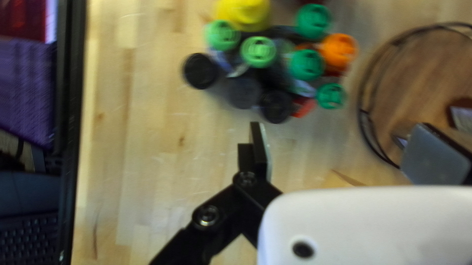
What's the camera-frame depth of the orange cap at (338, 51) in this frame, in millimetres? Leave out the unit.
268
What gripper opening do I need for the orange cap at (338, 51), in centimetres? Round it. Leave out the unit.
4
